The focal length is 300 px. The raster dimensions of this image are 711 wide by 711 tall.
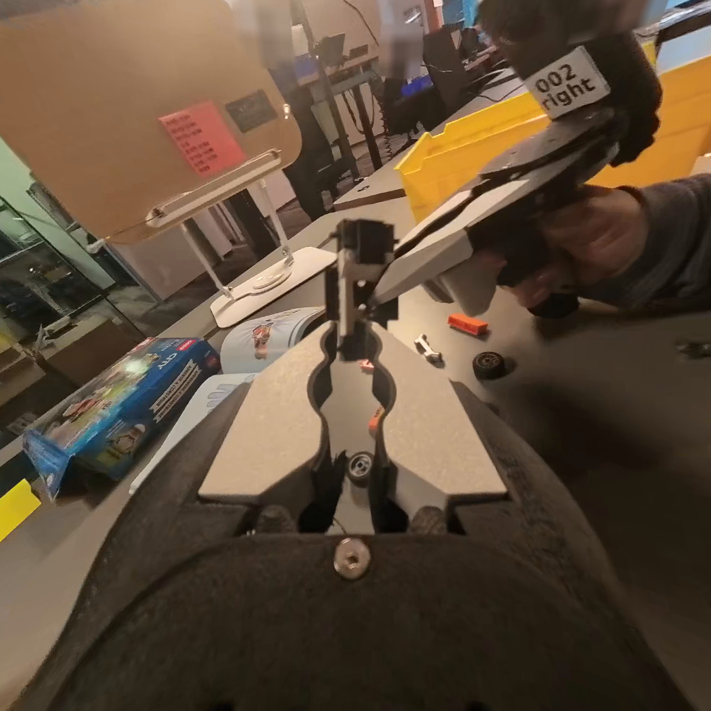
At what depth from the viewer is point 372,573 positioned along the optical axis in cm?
4.9

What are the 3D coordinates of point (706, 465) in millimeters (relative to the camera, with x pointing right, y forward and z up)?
(158, 134, -49)

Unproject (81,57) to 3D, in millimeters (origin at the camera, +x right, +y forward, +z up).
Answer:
(-320, 349, 348)

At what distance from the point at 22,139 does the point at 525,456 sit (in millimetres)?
549

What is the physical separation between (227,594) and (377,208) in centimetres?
69.4

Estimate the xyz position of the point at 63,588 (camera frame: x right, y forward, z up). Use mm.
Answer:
(-207, 212, -165)

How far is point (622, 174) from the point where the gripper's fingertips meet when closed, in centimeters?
35.2

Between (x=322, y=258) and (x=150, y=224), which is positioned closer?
(x=150, y=224)

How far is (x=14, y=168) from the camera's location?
398.4 cm

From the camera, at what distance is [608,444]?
0.155m

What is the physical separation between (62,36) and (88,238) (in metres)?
6.341

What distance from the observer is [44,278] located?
4.848 m

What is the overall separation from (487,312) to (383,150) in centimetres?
427.1

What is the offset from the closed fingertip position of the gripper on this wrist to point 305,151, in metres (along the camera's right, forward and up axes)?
(-0.420, 2.365, 1.708)

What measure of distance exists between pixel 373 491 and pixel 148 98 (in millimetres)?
535

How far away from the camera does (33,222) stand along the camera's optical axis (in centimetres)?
439.3

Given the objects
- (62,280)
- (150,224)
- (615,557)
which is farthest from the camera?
(62,280)

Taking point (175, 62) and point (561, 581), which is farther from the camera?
point (175, 62)

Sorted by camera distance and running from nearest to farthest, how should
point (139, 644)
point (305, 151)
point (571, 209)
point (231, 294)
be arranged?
point (139, 644)
point (571, 209)
point (231, 294)
point (305, 151)

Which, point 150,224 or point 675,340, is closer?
point 675,340

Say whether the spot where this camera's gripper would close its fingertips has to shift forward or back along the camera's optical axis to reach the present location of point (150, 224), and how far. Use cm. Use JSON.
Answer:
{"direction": "forward", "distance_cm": 23.3}

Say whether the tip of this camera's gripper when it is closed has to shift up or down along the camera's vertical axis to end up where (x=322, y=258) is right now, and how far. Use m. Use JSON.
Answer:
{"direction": "up", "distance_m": 0.155}

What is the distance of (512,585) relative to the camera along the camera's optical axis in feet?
0.155

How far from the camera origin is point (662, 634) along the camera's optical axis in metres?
0.105

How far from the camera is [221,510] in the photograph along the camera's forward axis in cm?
6.1

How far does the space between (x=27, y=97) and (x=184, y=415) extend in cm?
39.6

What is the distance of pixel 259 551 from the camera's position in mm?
51
